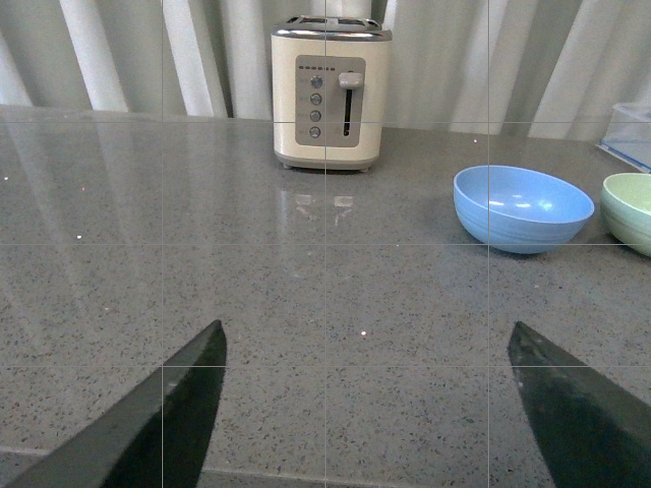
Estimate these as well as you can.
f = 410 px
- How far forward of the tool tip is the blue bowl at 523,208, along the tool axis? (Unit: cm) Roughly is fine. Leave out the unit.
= 36
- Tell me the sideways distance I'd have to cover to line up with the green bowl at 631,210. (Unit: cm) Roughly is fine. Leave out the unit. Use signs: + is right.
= 29
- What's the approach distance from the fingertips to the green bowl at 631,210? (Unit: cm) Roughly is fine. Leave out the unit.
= 29
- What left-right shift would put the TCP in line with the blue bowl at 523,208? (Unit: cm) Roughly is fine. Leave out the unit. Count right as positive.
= 23
